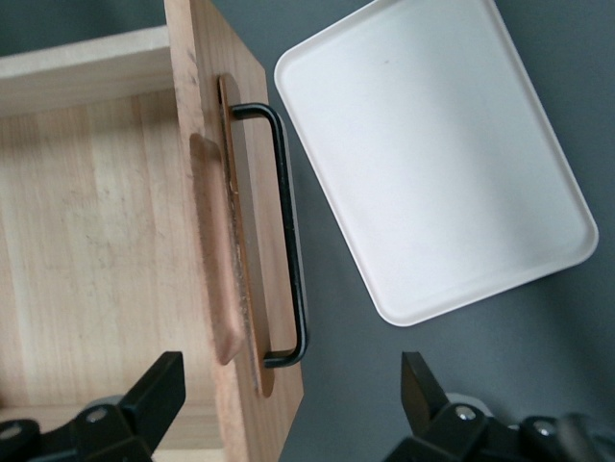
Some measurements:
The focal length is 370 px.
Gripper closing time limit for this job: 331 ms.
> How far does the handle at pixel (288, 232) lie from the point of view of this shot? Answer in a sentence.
That's 22.5cm.
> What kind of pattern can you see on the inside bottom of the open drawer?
Light wood grain
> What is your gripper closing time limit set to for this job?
331 ms
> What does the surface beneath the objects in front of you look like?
It is a plain, dark grey-blue surface.
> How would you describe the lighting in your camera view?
The lighting is soft and rather dim, with a brighter patch on the pale tray.
